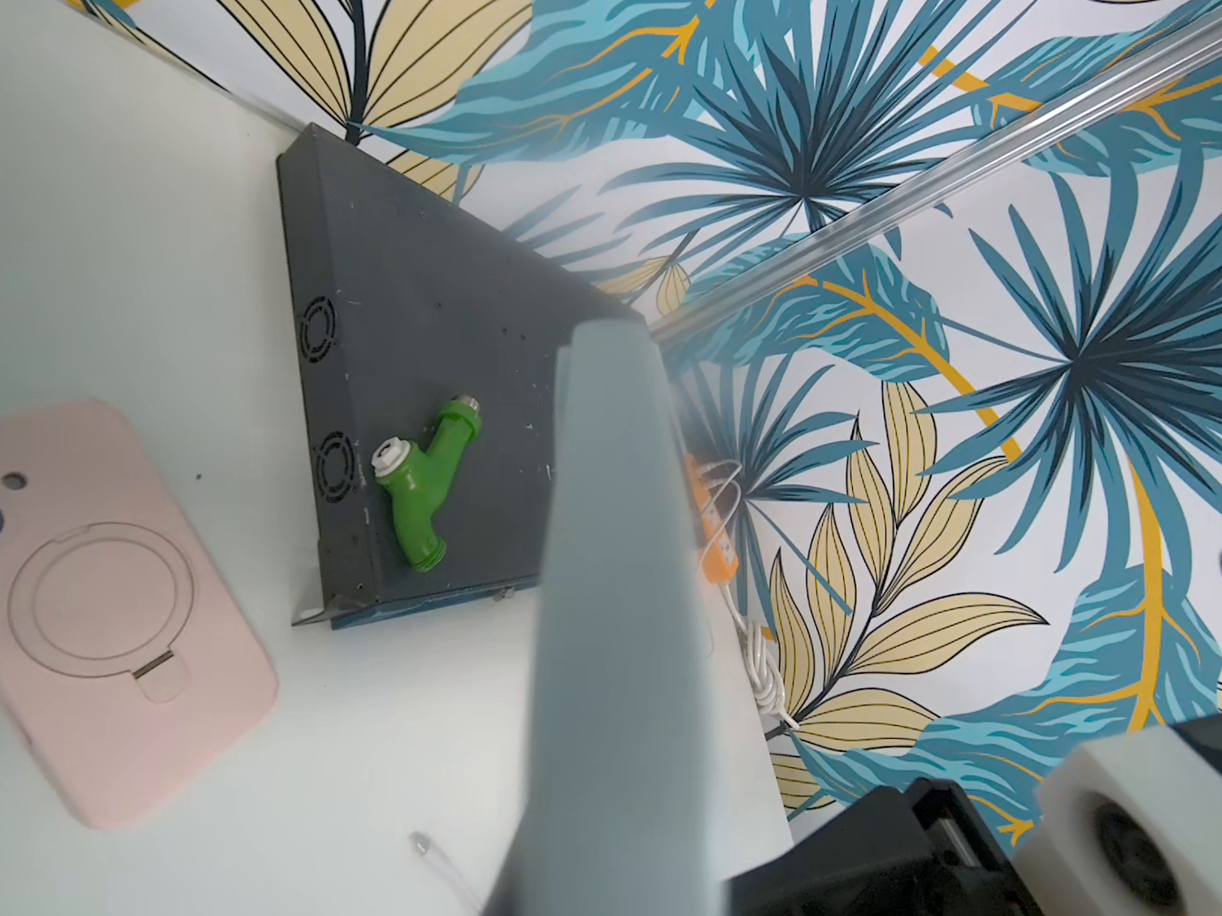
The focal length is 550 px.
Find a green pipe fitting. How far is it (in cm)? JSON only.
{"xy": [415, 475], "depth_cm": 29.1}
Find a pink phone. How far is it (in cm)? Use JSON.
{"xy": [30, 515], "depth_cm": 20.6}
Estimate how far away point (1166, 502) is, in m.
0.554
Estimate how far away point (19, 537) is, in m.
0.201
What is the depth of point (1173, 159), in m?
0.577
